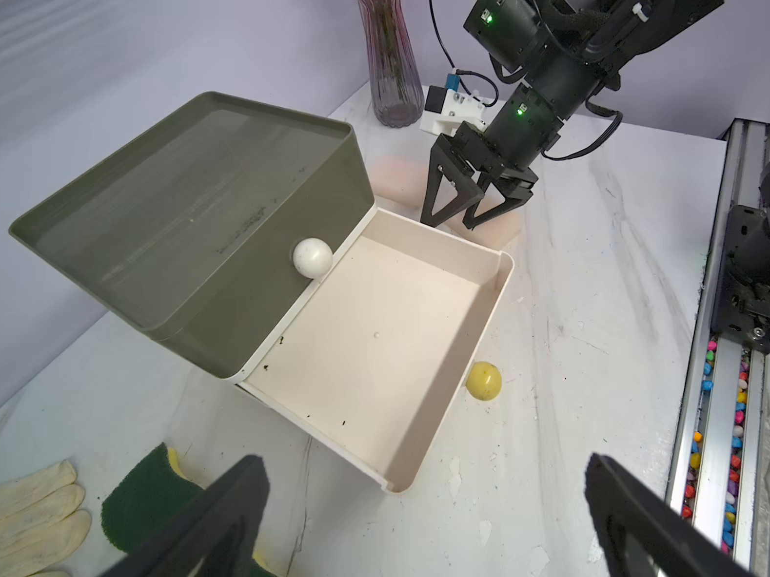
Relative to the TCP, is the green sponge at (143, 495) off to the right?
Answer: no
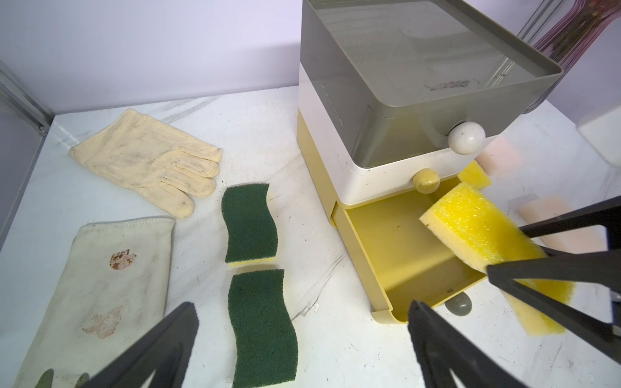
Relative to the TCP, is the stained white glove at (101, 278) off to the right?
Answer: no
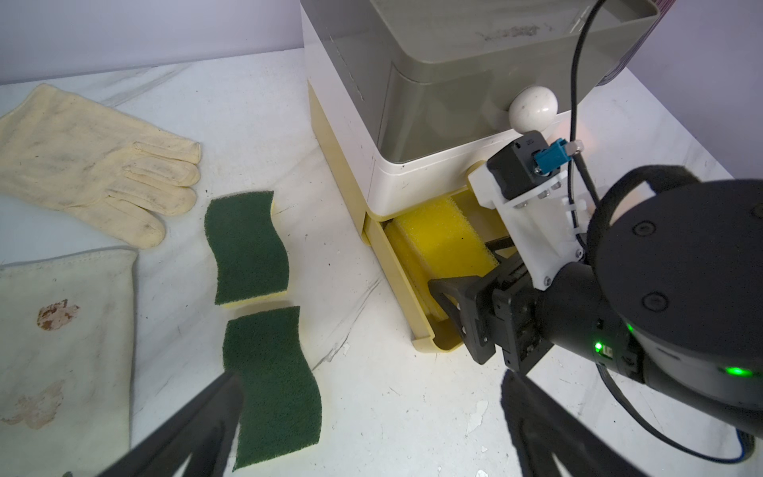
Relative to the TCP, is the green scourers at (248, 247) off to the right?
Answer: no
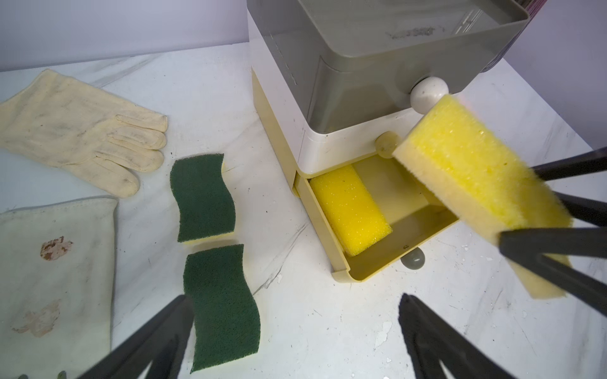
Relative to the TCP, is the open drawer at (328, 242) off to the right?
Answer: yes
